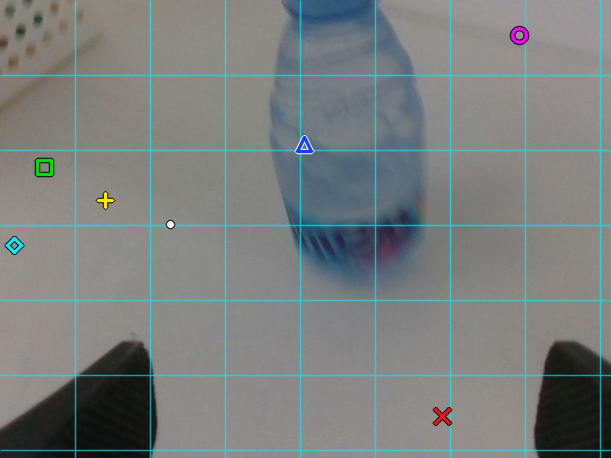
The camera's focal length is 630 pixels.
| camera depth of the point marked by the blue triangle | 0.253 m |
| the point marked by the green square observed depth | 0.407 m |
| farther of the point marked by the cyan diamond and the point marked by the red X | The point marked by the cyan diamond |
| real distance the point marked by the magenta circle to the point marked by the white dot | 0.267 m |
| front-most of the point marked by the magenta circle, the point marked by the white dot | The point marked by the white dot |
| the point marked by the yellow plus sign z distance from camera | 0.381 m |
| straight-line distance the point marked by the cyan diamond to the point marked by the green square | 0.064 m |
